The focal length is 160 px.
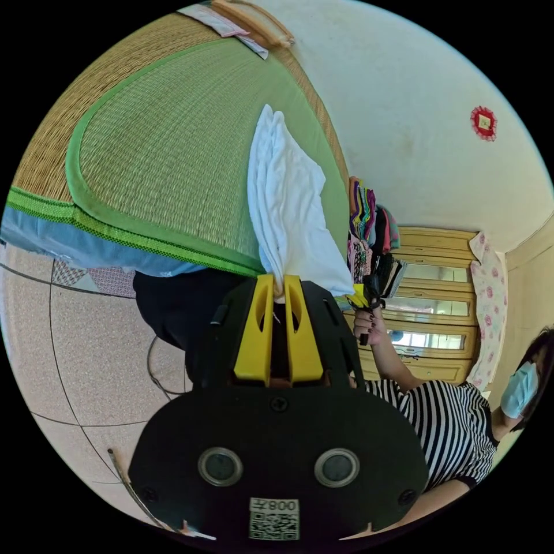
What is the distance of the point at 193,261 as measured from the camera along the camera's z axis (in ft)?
0.646

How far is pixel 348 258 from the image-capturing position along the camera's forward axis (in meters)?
1.220

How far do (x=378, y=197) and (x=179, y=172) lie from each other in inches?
83.73

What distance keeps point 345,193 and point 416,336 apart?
2.058 metres

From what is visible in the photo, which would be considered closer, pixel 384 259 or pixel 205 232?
pixel 205 232

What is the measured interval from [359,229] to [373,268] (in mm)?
514

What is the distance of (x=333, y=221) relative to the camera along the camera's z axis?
0.798 m

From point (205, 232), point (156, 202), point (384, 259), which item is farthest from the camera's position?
point (384, 259)

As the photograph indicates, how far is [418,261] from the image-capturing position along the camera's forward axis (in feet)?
5.700

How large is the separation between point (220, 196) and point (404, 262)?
2075 mm

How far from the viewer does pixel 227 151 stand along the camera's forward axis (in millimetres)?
218

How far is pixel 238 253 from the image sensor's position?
0.260 m

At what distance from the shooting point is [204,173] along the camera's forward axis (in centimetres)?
19.2

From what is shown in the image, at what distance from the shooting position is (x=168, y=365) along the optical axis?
0.772 metres

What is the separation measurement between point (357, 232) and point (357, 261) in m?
0.390

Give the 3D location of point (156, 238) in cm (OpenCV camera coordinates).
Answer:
(-14.3, -5.1, 15.2)

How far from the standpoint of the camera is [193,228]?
0.623 feet

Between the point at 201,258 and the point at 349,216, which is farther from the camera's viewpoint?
the point at 349,216

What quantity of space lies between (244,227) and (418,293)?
2462 mm

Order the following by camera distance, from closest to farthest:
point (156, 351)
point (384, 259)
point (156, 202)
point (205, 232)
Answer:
point (156, 202) → point (205, 232) → point (156, 351) → point (384, 259)

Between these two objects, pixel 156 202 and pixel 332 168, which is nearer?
pixel 156 202

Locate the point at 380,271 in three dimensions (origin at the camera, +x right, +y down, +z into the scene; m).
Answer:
(1.118, -0.119, 1.588)

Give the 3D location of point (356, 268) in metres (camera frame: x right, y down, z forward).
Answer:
(0.622, -0.115, 1.216)
